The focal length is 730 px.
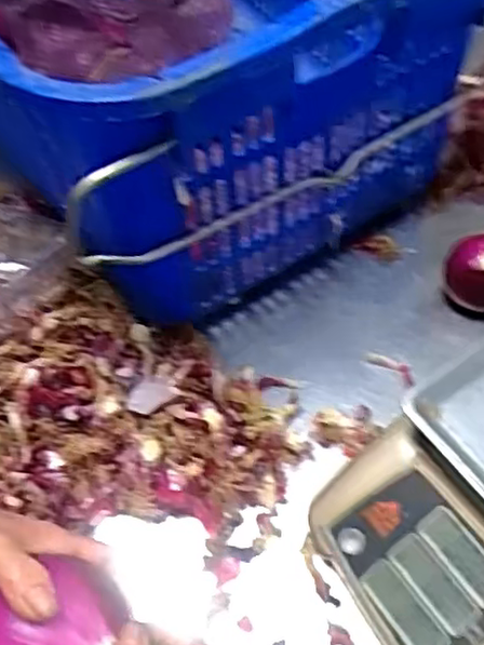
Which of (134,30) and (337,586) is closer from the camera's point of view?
(337,586)

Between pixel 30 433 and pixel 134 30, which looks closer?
pixel 30 433

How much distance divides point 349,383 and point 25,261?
1.113ft

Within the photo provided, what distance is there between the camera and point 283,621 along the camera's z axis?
0.55 m

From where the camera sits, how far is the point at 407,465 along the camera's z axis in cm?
53.9

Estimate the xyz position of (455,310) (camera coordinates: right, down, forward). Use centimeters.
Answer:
(21.3, -1.0, 70.6)

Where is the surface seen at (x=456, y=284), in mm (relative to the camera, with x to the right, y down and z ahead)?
(203, -33, 674)

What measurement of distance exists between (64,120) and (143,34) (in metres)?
0.47

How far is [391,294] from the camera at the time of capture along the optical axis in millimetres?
726

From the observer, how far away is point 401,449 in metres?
0.55

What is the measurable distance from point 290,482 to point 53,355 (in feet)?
0.75

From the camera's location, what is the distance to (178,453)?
619 millimetres

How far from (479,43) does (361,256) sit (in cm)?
32.3

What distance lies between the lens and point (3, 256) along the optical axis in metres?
0.77

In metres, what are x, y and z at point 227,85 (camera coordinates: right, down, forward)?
(-0.006, -0.146, 0.476)

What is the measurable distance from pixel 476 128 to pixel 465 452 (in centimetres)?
45.4

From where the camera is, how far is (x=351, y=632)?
540mm

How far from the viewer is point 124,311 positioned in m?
0.71

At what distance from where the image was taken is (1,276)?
2.437 ft

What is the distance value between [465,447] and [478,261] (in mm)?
212
